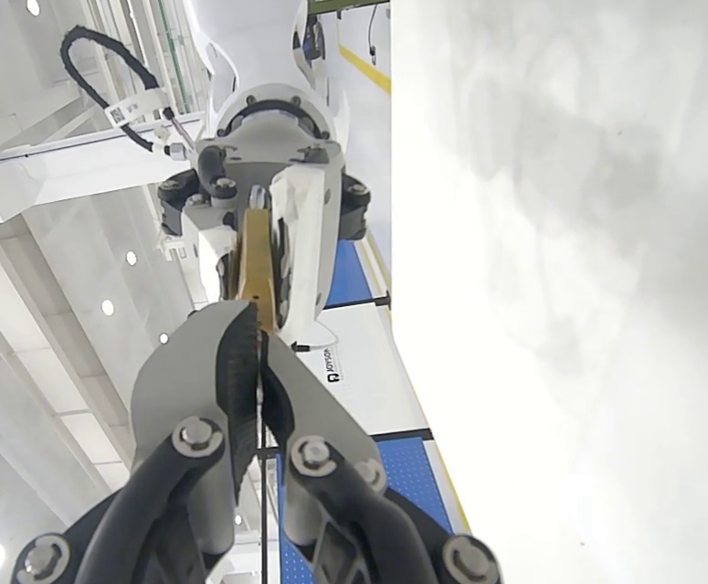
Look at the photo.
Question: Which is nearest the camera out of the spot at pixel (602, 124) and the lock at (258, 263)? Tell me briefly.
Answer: The lock at (258, 263).

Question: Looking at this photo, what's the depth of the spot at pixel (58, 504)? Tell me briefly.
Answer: Looks like 351.7 cm.

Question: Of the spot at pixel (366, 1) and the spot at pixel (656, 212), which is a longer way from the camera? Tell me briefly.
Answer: The spot at pixel (366, 1) is further.

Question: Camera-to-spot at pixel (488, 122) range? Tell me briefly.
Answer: It's roughly 36.9 cm from the lens.

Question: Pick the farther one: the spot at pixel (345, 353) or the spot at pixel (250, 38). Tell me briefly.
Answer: The spot at pixel (345, 353), by depth.

